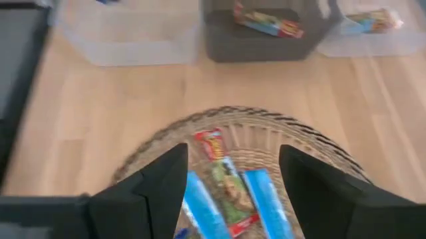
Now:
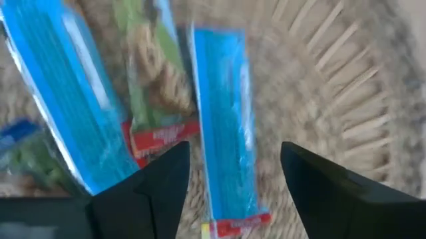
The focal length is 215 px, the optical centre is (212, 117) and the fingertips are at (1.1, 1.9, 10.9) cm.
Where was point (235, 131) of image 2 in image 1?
[276, 213]
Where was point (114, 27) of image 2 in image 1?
[211, 178]
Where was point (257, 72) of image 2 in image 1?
[276, 183]
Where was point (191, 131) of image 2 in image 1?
[255, 219]
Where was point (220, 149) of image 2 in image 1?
[272, 224]
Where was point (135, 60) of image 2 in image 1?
[223, 190]
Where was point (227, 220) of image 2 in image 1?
out of view
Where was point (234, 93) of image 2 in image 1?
[270, 194]
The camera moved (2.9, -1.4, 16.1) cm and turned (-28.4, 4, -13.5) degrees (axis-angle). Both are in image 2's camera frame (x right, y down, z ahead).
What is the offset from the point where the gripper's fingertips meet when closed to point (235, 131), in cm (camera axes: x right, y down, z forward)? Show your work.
Match in image 1: (276, 213)
Lens distortion: small, but the shift is too small to rely on once the turn is undone
Depth: about 11.7 cm
Right of the camera = (x - centre x) * depth / focal length = (235 - 212) * 11.7 / 215 = 1.3 cm
Down from the camera = (y - centre y) * depth / focal length = (131 - 117) * 11.7 / 215 = 0.8 cm
From the fingertips = (right, down, depth) - fingertips = (1.3, 0.8, 11.7) - (1.1, 1.9, 10.9) = (0.2, -1.1, 0.8) cm
Would the fingertips close on that exact spot? maybe
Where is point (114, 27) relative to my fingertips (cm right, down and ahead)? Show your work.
Match in image 1: (211, 178)
Lens distortion: small
Without the rotation = (211, 178) rotated by (28.4, -4, 13.5) degrees = (194, 66)
Parallax in x = 194 - 114 = 80 px
Pixels from centre = 194 - 212 = -18 px
Depth = (focal length * move right - pixels from centre * move ahead) / parallax = (215 * 2.9 - (-18) * 16.1) / 80 = (623.5 - (-289.8)) / 80 = 913.3 / 80 = 11.4 cm
Right of the camera: about -5.3 cm
Down from the camera: about -4.9 cm
From the fingertips = (right, down, depth) - fingertips = (-5.3, -4.9, 11.4) - (1.1, 1.9, 10.9) = (-6.4, -6.8, 0.5) cm
Would the fingertips close on that exact spot? no
